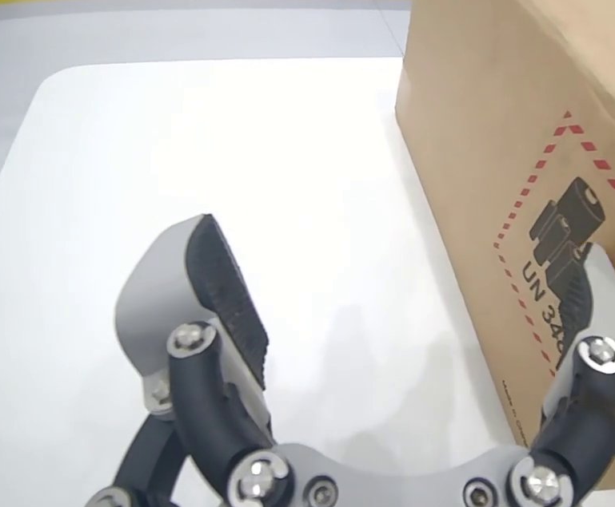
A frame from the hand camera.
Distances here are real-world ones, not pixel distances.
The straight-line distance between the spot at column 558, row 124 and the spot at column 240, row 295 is 4.9 inches.
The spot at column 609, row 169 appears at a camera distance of 3.9 inches.
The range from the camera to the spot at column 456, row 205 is 8.8 inches.
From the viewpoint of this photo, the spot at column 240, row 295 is 4.7 inches away.
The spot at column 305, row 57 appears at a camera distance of 58.8 inches.
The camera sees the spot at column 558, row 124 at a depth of 4.7 inches.
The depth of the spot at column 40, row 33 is 61.5 inches.
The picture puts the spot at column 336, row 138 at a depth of 12.6 inches.
